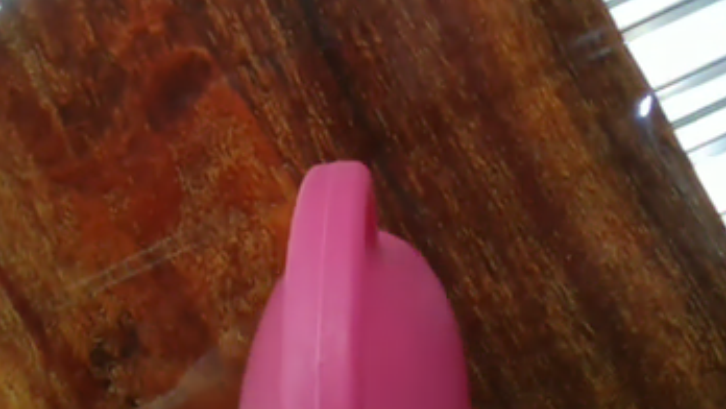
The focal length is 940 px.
What's the camera's distance to the spot at pixel (80, 253)?
(a) 35 cm (b) 22 cm (c) 55 cm

(c) 55 cm

Report the depth value at the spot at pixel (224, 190).
(a) 34 cm (b) 55 cm (c) 89 cm (d) 143 cm

(b) 55 cm

Depth reading at the spot at pixel (386, 147)?
(a) 32 cm (b) 55 cm (c) 19 cm

(b) 55 cm

Camera distance of the spot at pixel (482, 309)?
(a) 53 cm (b) 98 cm

(a) 53 cm

